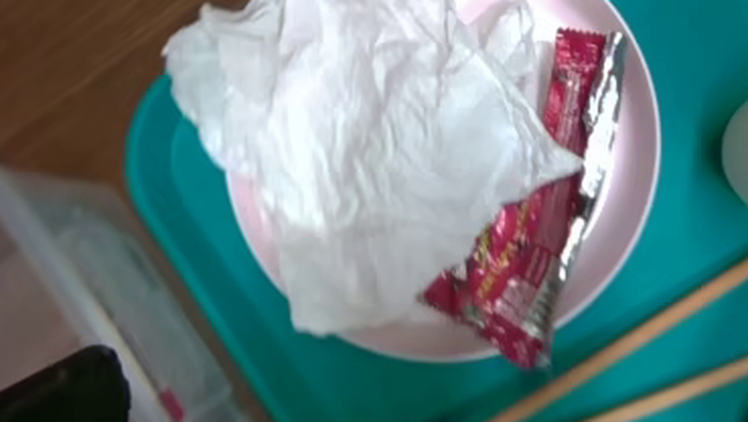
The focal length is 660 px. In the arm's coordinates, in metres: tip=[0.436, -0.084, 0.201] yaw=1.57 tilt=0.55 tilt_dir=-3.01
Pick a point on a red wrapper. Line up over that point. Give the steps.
Red wrapper: at (493, 293)
Going straight down, the gripper lands at: (474, 267)
Gap right in the image ≈ 0.008 m
Gap up in the image ≈ -0.010 m
Image right, in the arm's axes = (cos(yaw), sin(yaw)) = (cos(1.57), sin(1.57)) = (0.001, 1.000)
Image up, in the arm's axes = (-sin(yaw), cos(yaw)) = (-1.000, 0.001)
Move = gap right × image right + gap up × image up = 0.008 × (0.001, 1.000) + (-0.010) × (-1.000, 0.001) = (0.010, 0.008) m
Goal = tip + move = (0.436, -0.084) + (0.010, 0.008) = (0.446, -0.076) m
Distance to move = √(0.010² + 0.008²) = 0.013 m
Lined up before moving (within 0.02 m)? 0.013 < 0.02, so yes
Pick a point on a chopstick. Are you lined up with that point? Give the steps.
Chopstick: at (736, 370)
Going straight down, the gripper lands at: (474, 267)
Gap right in the image ≈ 0.113 m
Gap up in the image ≈ -0.043 m
Image right, in the arm's axes = (cos(yaw), sin(yaw)) = (cos(1.57), sin(1.57)) = (0.001, 1.000)
Image up, in the arm's axes = (-sin(yaw), cos(yaw)) = (-1.000, 0.001)
Move = gap right × image right + gap up × image up = 0.113 × (0.001, 1.000) + (-0.043) × (-1.000, 0.001) = (0.043, 0.113) m
Goal = tip + move = (0.436, -0.084) + (0.043, 0.113) = (0.479, 0.029) m
Distance to move = √(0.043² + 0.113²) = 0.121 m
Lined up (within 0.02 m)? 0.121 ≥ 0.02, so no
